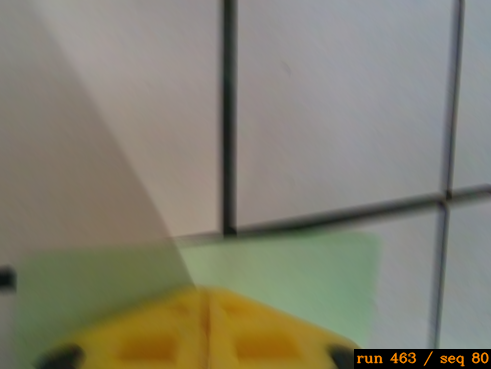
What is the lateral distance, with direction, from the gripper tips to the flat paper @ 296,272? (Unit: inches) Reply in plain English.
The lateral offset of the flat paper @ 296,272 from the gripper fingertips is 1.0in right.
